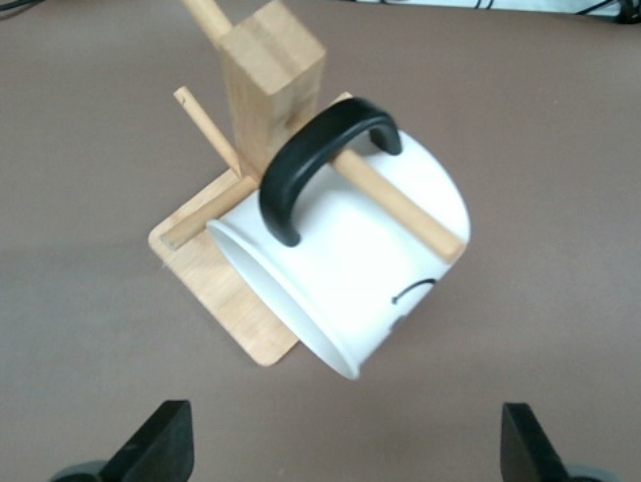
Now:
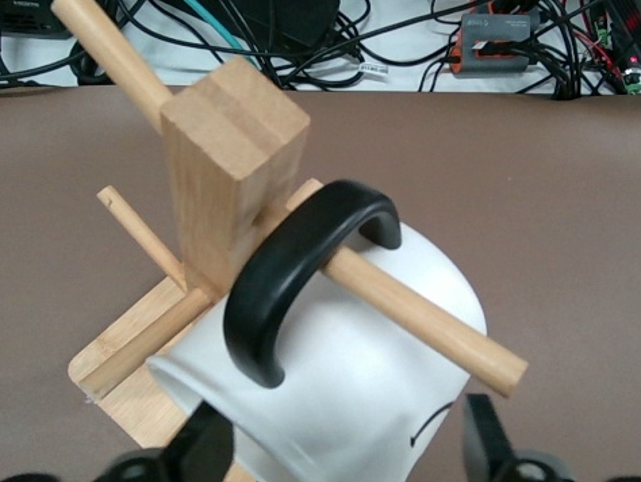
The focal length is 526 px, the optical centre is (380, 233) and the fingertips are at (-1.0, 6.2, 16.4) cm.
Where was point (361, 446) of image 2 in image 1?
[353, 295]
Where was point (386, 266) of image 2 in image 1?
[381, 166]
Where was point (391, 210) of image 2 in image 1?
[390, 124]
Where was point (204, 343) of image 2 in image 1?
[248, 212]
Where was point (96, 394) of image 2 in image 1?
[169, 249]
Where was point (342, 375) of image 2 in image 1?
[344, 245]
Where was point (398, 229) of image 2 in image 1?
[398, 139]
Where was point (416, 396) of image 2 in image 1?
[400, 268]
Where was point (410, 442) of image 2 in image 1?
[392, 300]
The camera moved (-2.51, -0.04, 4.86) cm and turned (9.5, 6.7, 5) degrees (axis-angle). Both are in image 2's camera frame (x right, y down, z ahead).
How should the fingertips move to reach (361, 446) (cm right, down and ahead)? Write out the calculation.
Match in image 1: (353, 295)
Lens distortion: small
Corrected for the turn = (353, 295) rotated by (-9.5, -6.7, -5) degrees = (298, 392)
Disparity in x = 298 - 361 = -63 px
Pixels from centre = 298 - 380 = -82 px
Depth = (focal length * move right - pixels from centre * move ahead) / disparity = (526 * (-2.51) - (-82) * 4.86) / (-63) = (-1320.26 - (-398.52)) / (-63) = -921.74 / (-63) = 14.6 cm
Right of the camera = (x - centre x) * depth / focal length = (361 - 380) * 14.6 / 526 = -0.5 cm
Down from the camera = (y - centre y) * depth / focal length = (446 - 233) * 14.6 / 526 = 5.9 cm
Offset = (right, down, depth) - fingertips = (-0.5, 5.9, 14.6) - (-1.0, 6.2, 16.4) = (0.5, -0.3, -1.8) cm
Between the fingers? yes
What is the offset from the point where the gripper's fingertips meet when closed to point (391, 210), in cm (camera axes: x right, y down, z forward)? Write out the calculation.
Match in image 1: (390, 124)
Lens distortion: small
Corrected for the turn = (390, 124) rotated by (-9.5, -6.7, -5) degrees = (323, 215)
Disparity in x = 323 - 391 = -68 px
Pixels from centre = 323 - 380 = -57 px
Depth = (focal length * move right - pixels from centre * move ahead) / disparity = (526 * (-2.51) - (-57) * 4.86) / (-68) = (-1320.26 - (-277.02)) / (-68) = -1043.24 / (-68) = 15.3 cm
Right of the camera = (x - centre x) * depth / focal length = (391 - 380) * 15.3 / 526 = 0.3 cm
Down from the camera = (y - centre y) * depth / focal length = (210 - 233) * 15.3 / 526 = -0.7 cm
Offset = (right, down, depth) - fingertips = (0.3, -0.7, 15.3) - (-1.0, 6.2, 16.4) = (1.3, -6.9, -1.1) cm
Between the fingers? no
